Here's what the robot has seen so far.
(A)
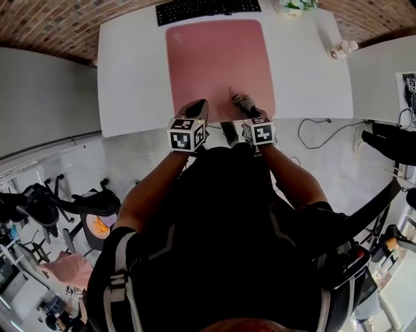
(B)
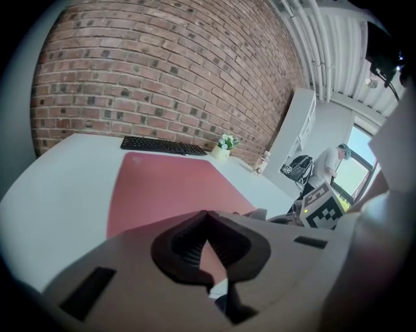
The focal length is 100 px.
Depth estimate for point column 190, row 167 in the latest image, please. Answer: Approx. 40.7 cm
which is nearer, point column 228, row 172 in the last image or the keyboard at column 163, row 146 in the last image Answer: The keyboard at column 163, row 146 in the last image
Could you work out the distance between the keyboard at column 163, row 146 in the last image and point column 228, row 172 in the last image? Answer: Approx. 36.6 cm
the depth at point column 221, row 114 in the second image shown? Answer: Approx. 64.9 cm
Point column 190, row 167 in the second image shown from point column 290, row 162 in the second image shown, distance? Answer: Approx. 143.9 cm
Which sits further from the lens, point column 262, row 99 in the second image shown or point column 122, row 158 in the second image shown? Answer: Point column 262, row 99 in the second image shown
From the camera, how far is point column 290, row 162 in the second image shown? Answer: Approx. 113.3 cm
